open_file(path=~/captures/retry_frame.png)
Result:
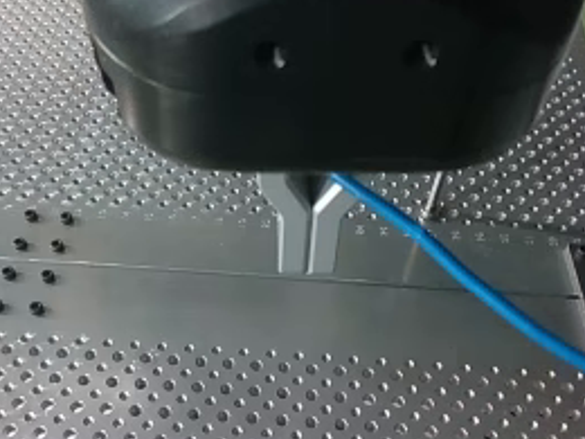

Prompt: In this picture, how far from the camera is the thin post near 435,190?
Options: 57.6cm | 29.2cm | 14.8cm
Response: 57.6cm

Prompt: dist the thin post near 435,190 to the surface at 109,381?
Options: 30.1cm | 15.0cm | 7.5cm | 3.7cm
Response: 30.1cm

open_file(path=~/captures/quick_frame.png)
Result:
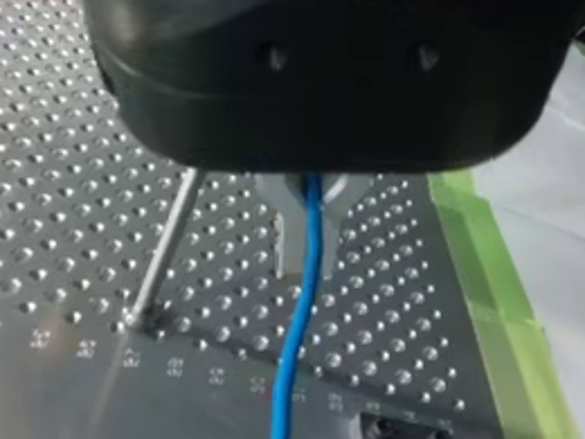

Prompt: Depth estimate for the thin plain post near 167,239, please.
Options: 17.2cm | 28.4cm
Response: 28.4cm

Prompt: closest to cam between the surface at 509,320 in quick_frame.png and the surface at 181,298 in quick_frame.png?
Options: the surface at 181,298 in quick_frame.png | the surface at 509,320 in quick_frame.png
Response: the surface at 181,298 in quick_frame.png

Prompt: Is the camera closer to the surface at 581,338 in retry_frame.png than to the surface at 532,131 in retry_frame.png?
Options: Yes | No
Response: Yes

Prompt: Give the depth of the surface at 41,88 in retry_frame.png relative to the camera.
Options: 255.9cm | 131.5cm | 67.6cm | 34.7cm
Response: 67.6cm

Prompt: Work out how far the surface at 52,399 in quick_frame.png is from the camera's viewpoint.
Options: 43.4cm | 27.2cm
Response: 27.2cm

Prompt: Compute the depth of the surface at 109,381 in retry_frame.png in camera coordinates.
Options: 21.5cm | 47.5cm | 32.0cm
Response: 47.5cm

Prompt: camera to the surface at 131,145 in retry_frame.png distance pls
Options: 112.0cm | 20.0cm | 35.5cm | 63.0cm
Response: 63.0cm

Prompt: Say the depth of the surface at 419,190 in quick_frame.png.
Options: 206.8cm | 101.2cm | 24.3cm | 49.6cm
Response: 49.6cm

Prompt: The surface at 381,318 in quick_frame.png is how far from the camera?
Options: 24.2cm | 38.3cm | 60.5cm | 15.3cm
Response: 38.3cm

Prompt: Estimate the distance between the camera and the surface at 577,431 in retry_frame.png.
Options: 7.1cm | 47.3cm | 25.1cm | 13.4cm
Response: 47.3cm

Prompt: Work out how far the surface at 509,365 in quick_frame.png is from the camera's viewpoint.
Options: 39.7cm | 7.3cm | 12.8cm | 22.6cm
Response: 39.7cm

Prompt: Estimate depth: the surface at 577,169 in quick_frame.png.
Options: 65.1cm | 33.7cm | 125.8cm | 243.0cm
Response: 65.1cm

